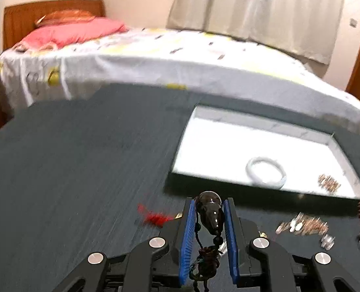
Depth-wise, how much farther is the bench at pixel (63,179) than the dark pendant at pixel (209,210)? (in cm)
15.1
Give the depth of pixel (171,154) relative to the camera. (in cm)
32.3
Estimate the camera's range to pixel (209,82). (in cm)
62.4
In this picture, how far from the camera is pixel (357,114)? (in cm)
53.0
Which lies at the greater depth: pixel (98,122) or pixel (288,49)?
pixel (288,49)
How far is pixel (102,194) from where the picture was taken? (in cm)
24.8
